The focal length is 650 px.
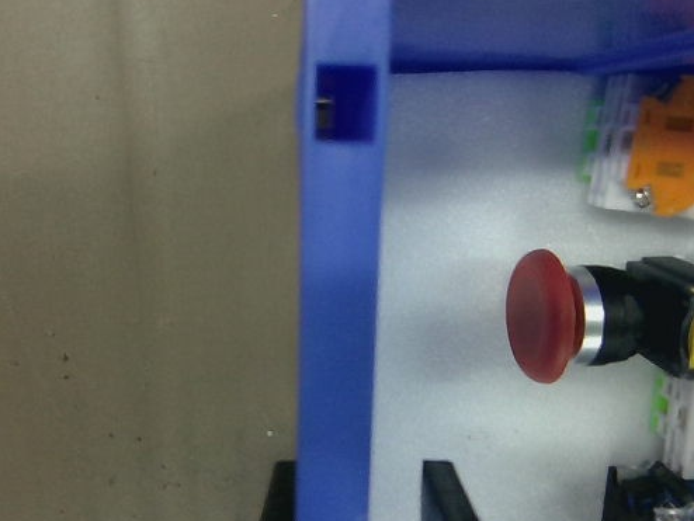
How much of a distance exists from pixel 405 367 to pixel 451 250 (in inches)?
1.65

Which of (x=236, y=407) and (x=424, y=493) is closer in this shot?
(x=424, y=493)

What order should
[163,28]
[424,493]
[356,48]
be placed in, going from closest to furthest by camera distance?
[356,48]
[424,493]
[163,28]

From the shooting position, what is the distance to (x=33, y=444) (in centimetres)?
22.3

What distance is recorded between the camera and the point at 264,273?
0.708 feet

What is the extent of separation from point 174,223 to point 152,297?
0.086 feet

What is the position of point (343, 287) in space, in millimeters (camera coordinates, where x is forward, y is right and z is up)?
(93, -1, -4)

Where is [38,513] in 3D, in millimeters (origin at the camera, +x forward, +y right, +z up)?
(228, -111, -91)

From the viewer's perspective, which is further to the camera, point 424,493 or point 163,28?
point 163,28

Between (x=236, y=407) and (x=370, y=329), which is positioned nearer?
(x=370, y=329)

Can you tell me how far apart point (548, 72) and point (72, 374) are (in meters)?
0.18

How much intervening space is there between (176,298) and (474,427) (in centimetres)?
11.1

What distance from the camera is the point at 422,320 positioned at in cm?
21.4

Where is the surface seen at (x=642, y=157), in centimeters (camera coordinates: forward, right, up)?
(18.3, 8.2, 2.8)

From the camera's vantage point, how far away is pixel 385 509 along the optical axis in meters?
0.23

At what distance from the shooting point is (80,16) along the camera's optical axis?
0.20 metres

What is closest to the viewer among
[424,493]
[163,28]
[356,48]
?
[356,48]

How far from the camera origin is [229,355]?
8.70 inches

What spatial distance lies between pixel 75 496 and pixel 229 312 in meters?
0.09

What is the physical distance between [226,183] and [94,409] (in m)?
0.09

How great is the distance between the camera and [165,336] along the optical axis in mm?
218

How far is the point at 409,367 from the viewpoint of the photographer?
21.8 cm

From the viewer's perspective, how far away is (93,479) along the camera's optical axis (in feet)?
0.74
